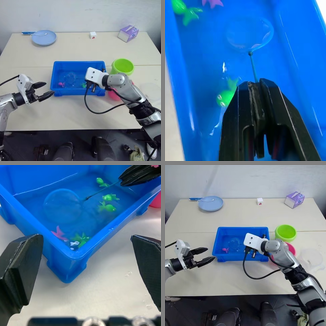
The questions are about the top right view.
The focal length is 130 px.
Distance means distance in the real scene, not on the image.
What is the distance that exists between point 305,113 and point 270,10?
16.0 centimetres

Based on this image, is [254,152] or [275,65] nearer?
[254,152]

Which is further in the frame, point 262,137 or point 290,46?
point 290,46

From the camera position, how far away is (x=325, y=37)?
146mm

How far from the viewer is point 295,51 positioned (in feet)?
0.604

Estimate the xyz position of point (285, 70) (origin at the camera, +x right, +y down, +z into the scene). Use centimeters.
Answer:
(5.7, -1.4, 18.6)

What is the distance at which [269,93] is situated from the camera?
2.71 inches

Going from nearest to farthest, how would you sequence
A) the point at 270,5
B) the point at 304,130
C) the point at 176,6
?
the point at 304,130 < the point at 176,6 < the point at 270,5

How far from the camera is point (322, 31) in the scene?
0.148 m

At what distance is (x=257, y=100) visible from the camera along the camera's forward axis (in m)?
0.070

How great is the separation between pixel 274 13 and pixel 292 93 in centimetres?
12.4

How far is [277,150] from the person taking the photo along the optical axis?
62mm

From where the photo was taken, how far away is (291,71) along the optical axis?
0.617 ft

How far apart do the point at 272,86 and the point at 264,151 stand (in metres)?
0.034

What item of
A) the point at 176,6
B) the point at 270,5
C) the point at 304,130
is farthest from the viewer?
the point at 270,5

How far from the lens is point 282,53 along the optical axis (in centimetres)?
19.3

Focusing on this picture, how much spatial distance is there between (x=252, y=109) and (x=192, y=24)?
13.5 centimetres

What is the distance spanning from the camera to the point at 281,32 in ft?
0.651

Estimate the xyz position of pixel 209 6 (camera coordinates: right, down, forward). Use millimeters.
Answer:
(-46, -94, 165)

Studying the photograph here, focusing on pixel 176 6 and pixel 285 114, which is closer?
pixel 285 114

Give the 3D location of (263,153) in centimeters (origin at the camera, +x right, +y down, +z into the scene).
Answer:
(0.9, 3.8, 6.7)

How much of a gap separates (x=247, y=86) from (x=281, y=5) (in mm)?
173
